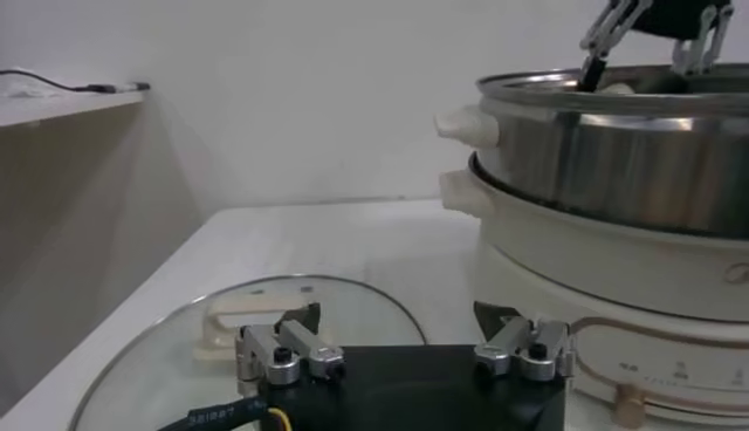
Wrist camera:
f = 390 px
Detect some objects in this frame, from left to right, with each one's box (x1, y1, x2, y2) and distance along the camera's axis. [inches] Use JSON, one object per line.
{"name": "white shelf", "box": [0, 91, 144, 128], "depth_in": 16.5}
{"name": "glass pot lid", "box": [69, 275, 426, 431], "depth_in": 13.5}
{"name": "white electric cooker", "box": [441, 171, 749, 427], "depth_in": 9.5}
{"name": "stainless steel steamer pot", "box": [472, 64, 749, 239], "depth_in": 7.8}

